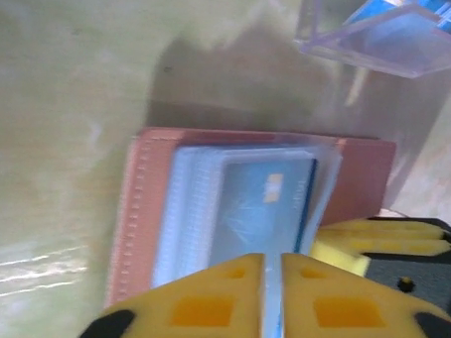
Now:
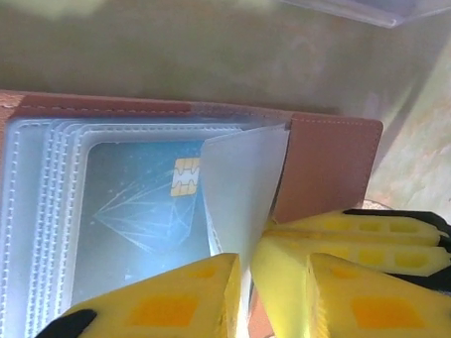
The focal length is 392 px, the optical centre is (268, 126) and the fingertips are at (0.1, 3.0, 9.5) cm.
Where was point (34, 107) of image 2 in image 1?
[189, 139]
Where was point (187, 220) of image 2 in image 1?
[271, 221]
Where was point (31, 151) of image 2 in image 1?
[186, 169]
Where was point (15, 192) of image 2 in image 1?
[176, 199]
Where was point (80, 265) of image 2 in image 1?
[212, 254]
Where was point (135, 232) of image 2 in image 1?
[242, 230]
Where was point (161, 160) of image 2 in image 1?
[261, 175]
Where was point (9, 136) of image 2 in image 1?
[175, 159]
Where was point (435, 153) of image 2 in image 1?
[448, 183]
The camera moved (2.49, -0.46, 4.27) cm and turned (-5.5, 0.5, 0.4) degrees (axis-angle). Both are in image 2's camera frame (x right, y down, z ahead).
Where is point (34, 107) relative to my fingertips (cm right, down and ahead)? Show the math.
Match in image 1: (189, 139)
Lens distortion: small
Corrected for the turn = (189, 139) rotated by (5.5, -0.5, -0.4) degrees = (185, 102)
Disparity in x = 185 - 34 = 151 px
Pixels from centre = 185 - 268 = -83 px
Depth = (focal length * move right - pixels from centre * move ahead) / disparity = (392 * 2.49 - (-83) * 4.27) / 151 = (976.08 - (-354.41)) / 151 = 1330.49 / 151 = 8.8 cm
Right of the camera = (x - centre x) * depth / focal length = (34 - 268) * 8.8 / 392 = -5.3 cm
Down from the camera = (y - centre y) * depth / focal length = (107 - 126) * 8.8 / 392 = -0.4 cm
Offset = (right, down, depth) - fingertips = (-5.3, -0.4, 8.8) - (0.1, 3.0, 9.5) = (-5.4, -3.4, -0.7) cm
Between the fingers? no
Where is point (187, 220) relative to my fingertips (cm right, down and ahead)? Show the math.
Match in image 1: (271, 221)
Lens distortion: small
Corrected for the turn = (271, 221) rotated by (5.5, -0.5, -0.4) degrees = (268, 182)
Disparity in x = 268 - 187 = 81 px
Pixels from centre = 268 - 268 = 0 px
Depth = (focal length * move right - pixels from centre * move ahead) / disparity = (392 * 2.49 - 0 * 4.27) / 81 = (976.08 - 0) / 81 = 976.08 / 81 = 12.1 cm
Right of the camera = (x - centre x) * depth / focal length = (187 - 268) * 12.1 / 392 = -2.5 cm
Down from the camera = (y - centre y) * depth / focal length = (220 - 126) * 12.1 / 392 = 2.9 cm
Offset = (right, down, depth) - fingertips = (-2.5, 2.9, 12.1) - (0.1, 3.0, 9.5) = (-2.6, -0.1, 2.6) cm
Between the fingers? no
